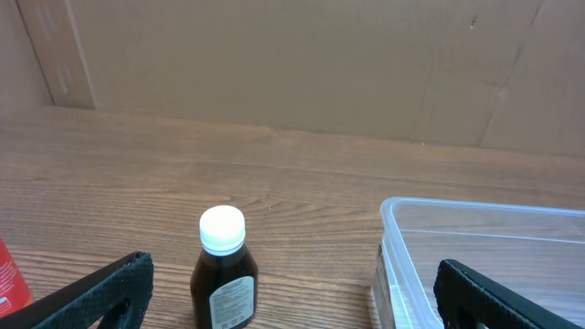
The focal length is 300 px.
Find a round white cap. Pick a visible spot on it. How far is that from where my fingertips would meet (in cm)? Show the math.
Where the fingertips would meet: at (290, 270), depth ≈ 9.5 cm
Round white cap: at (222, 223), depth ≈ 19.5 cm
Ahead = object depth - fingertip depth = 19.5 - 9.5 = 10.0 cm
Right of the fingertips ≈ -4.5 cm
Down from the fingertips ≈ 0.4 cm
Total distance = √(ahead² + right² + down²) = √(10.0² + (-4.5)² + 0.4²) = 11.0 cm
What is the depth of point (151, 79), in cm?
57.7
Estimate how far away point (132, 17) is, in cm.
52.1
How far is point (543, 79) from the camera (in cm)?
54.4
